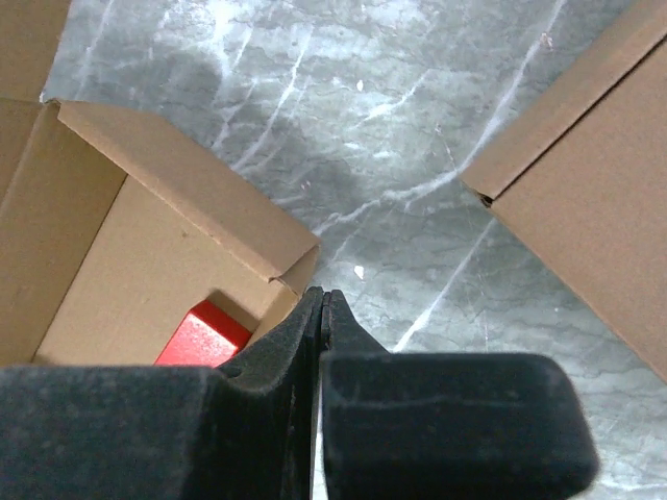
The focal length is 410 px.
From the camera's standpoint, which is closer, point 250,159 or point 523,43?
point 523,43

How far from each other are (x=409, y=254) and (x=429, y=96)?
0.063 metres

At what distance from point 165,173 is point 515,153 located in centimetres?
10.6

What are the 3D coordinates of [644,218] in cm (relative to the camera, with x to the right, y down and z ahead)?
(7.2, -0.7, 9.6)

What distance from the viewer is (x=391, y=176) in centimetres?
16.5

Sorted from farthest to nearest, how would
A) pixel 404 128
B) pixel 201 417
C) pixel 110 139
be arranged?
pixel 404 128, pixel 110 139, pixel 201 417

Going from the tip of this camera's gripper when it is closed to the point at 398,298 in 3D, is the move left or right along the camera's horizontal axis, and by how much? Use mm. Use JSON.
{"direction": "right", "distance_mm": 28}

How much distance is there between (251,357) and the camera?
0.084 meters

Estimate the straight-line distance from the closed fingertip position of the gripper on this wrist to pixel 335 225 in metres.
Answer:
0.036

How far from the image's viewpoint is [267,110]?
0.553ft

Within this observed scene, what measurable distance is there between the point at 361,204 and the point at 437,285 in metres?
0.047

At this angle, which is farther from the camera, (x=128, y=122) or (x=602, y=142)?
(x=128, y=122)

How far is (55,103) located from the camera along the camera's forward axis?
126 mm

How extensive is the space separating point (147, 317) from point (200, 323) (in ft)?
0.114

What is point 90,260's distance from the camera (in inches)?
7.31

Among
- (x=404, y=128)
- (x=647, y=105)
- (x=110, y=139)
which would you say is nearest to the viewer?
(x=647, y=105)

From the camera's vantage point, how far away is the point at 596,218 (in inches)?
3.84

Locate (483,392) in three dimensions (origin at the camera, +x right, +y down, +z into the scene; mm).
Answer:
(11, 12, 33)

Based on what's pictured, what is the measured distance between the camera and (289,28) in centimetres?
15.9

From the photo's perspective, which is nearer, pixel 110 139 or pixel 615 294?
pixel 615 294

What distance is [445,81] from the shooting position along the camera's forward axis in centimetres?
15.3

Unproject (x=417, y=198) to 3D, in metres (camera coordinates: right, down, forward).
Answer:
(0.031, -0.020, 0.165)

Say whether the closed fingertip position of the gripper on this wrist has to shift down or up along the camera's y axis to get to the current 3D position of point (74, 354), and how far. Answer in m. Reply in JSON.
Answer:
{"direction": "down", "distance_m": 0.036}

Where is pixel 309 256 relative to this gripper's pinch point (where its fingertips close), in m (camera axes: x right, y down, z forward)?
(-0.009, -0.013, 0.003)

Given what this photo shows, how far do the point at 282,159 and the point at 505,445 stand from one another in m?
0.155

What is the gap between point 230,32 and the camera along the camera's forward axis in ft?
0.538

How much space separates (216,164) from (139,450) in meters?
0.153
